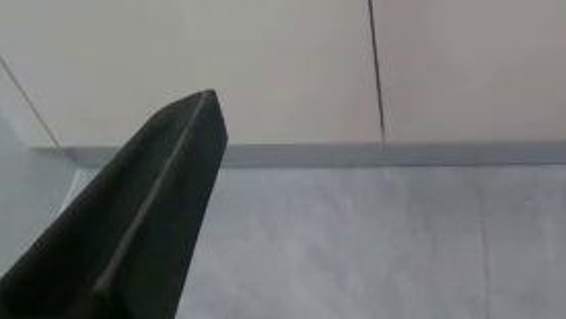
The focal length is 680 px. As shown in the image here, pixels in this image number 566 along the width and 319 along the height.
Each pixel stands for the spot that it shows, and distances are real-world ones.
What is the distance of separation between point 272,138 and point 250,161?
0.497ft

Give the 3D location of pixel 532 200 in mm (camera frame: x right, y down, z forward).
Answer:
(336, 56, 858)

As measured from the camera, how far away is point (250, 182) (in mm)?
981

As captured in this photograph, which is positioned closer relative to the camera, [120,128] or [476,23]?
[476,23]

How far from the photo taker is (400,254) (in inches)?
33.55

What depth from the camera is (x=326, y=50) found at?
69.9cm

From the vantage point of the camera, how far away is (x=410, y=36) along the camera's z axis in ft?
2.18

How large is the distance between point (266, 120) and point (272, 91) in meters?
0.05

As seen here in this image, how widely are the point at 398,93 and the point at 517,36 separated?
5.97 inches

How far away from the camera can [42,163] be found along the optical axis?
3.108 ft

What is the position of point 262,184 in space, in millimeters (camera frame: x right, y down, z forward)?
(-25, 33, 974)

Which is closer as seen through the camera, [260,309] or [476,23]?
[476,23]

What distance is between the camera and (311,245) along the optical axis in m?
0.89

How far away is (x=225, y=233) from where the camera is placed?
3.052 ft

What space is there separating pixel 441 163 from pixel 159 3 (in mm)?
451

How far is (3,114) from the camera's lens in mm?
868

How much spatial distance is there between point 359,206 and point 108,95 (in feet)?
1.14

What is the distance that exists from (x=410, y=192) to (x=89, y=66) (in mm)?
432

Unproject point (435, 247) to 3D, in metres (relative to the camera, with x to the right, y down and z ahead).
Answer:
(0.197, 0.114, 0.845)

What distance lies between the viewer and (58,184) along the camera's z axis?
982mm
